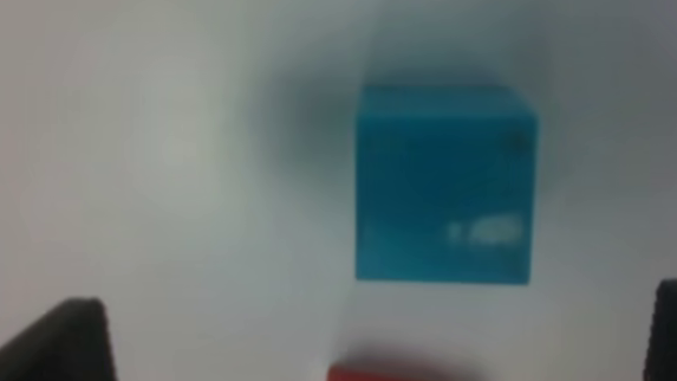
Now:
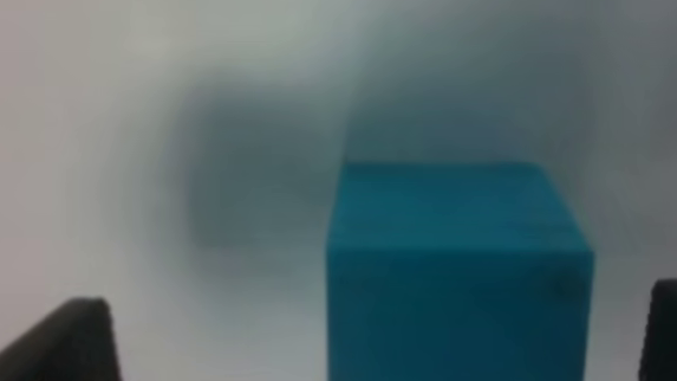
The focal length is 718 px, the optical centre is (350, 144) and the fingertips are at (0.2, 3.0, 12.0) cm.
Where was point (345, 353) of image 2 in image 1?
[367, 195]
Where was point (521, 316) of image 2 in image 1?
[488, 168]
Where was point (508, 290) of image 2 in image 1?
[480, 149]
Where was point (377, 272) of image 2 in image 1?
[390, 137]
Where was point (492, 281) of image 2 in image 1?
[468, 142]
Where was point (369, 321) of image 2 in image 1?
[384, 172]
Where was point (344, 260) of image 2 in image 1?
[368, 128]
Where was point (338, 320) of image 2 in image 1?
[363, 171]
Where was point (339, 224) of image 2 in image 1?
[365, 108]
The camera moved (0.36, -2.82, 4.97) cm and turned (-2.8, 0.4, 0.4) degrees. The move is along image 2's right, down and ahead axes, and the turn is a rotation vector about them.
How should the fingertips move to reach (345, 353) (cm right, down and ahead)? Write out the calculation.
Match in image 1: (367, 195)
Lens distortion: small
Corrected for the turn = (367, 195) rotated by (2.8, -0.4, -0.4) degrees = (362, 160)
Shift in y = 160 - 353 = -193 px
Pixels from centre = 160 - 144 = 16 px
Depth = (focal length · move down - pixels from centre · move ahead) / shift = (718 · (-2.82) - 16 · 4.97) / (-193) = (-2024.76 - 79.52) / (-193) = -2104.28 / (-193) = 10.9 cm
Right of the camera = (x - centre x) · depth / focal length = (345 - 350) · 10.9 / 718 = -0.1 cm
Down from the camera = (y - centre y) · depth / focal length = (353 - 144) · 10.9 / 718 = 3.2 cm
From the fingertips = (right, down, depth) - fingertips = (-0.1, 3.2, 10.9) - (0.2, 3.0, 12.0) = (-0.3, 0.2, -1.1) cm
If I closed now, would that point be between the fingertips? yes
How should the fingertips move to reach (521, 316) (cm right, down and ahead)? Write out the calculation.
Match in image 1: (488, 168)
Lens distortion: small
Corrected for the turn = (488, 168) rotated by (2.8, -0.4, -0.4) degrees = (483, 132)
Shift in y = 132 - 316 = -184 px
Pixels from centre = 132 - 144 = -12 px
Depth = (focal length · move down - pixels from centre · move ahead) / shift = (718 · (-2.82) - (-12) · 4.97) / (-184) = (-2024.76 - (-59.64)) / (-184) = -1965.12 / (-184) = 10.7 cm
Right of the camera = (x - centre x) · depth / focal length = (521 - 350) · 10.7 / 718 = 2.5 cm
Down from the camera = (y - centre y) · depth / focal length = (316 - 144) · 10.7 / 718 = 2.6 cm
From the fingertips = (right, down, depth) - fingertips = (2.5, 2.6, 10.7) - (0.2, 3.0, 12.0) = (2.3, -0.4, -1.3) cm
If I closed now, would that point be between the fingertips? maybe
